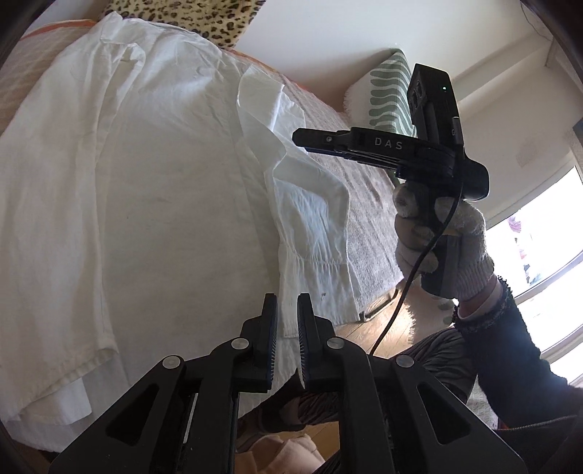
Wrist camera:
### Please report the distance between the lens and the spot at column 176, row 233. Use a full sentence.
Along the camera's viewing axis, the spot at column 176, row 233 is 13.7 centimetres out.

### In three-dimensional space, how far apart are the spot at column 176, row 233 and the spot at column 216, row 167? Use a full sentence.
Going straight from the spot at column 176, row 233 to the spot at column 216, row 167 covers 7.6 centimetres.

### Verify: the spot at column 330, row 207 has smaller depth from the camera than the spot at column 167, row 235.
no

